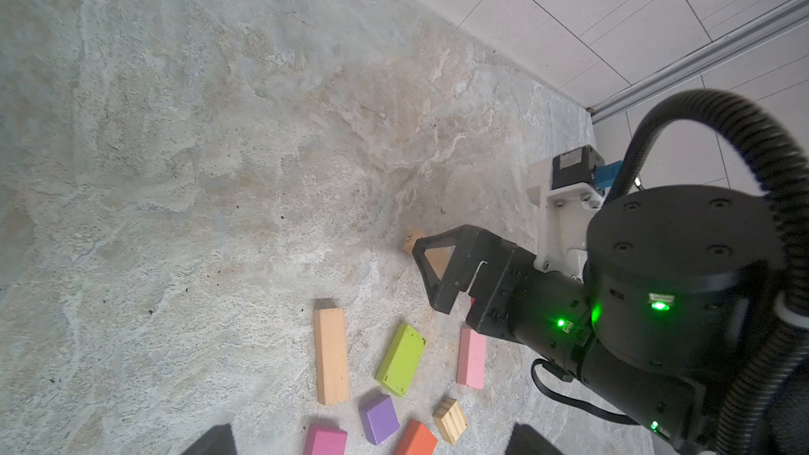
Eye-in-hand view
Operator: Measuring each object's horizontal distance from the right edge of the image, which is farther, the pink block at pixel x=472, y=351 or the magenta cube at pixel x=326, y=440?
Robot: The magenta cube.
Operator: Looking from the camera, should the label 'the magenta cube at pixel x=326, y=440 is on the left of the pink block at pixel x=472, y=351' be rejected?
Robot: No.
